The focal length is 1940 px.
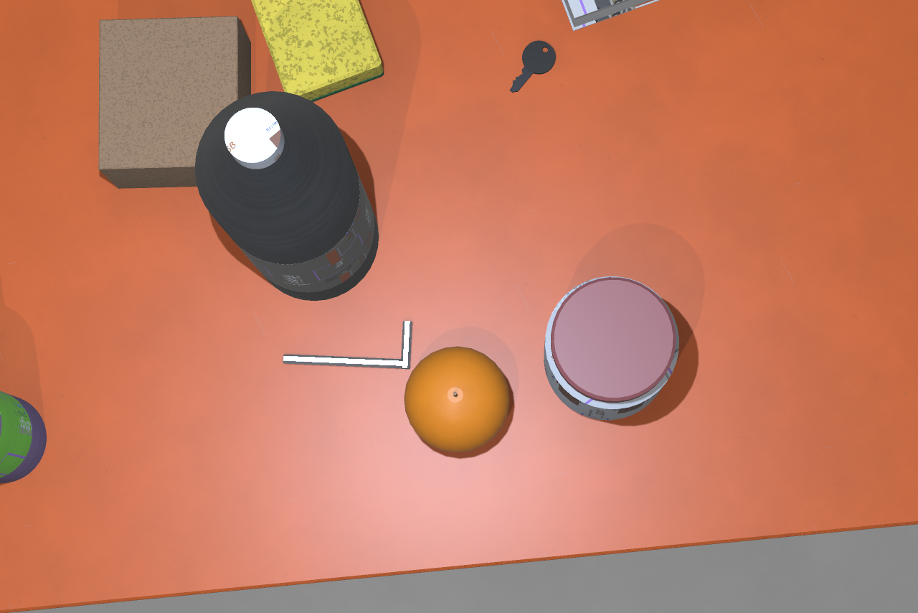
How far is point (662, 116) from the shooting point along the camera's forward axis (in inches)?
52.65

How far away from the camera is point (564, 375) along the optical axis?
3.950ft

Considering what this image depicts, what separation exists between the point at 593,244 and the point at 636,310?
0.129 m

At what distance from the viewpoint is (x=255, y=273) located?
1.331 metres

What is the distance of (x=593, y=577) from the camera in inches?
80.02

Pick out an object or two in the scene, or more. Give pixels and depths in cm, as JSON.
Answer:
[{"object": "jar", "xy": [609, 347], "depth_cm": 120.4}, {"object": "box", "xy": [165, 93], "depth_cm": 128.4}]

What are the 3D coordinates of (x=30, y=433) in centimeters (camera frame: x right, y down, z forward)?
(-28.3, 8.3, 127.7)

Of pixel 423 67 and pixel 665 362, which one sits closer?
pixel 665 362

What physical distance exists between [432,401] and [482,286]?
109 mm

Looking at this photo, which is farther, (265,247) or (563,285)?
(563,285)

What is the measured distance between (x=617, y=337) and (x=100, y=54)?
1.297ft

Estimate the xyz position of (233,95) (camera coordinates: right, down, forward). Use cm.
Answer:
(-14.9, -13.9, 128.2)

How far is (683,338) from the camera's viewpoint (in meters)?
1.315

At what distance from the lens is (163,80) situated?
1.285m

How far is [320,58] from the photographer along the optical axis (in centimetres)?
131.9

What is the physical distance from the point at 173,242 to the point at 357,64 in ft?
0.580

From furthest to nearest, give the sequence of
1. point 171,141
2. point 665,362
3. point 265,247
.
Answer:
point 171,141 > point 665,362 > point 265,247

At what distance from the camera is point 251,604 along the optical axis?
2.040 metres
